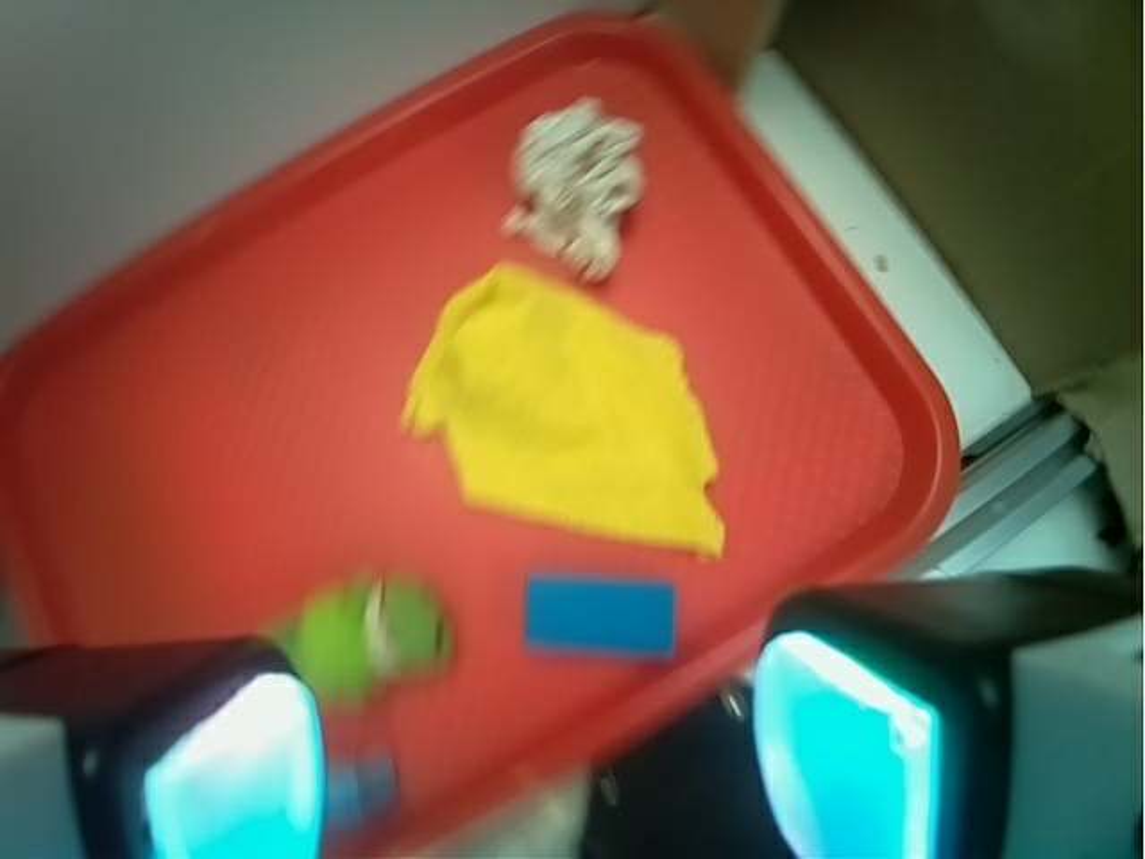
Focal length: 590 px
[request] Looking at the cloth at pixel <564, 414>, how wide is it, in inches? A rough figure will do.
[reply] 4 inches
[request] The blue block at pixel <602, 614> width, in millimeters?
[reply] 33 millimeters
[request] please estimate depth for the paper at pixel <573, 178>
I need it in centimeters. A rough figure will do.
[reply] 29 centimeters
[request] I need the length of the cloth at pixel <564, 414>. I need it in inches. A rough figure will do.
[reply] 6 inches
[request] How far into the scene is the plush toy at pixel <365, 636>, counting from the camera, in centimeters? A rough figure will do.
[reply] 26 centimeters
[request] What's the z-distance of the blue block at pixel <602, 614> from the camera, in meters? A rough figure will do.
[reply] 0.26 meters
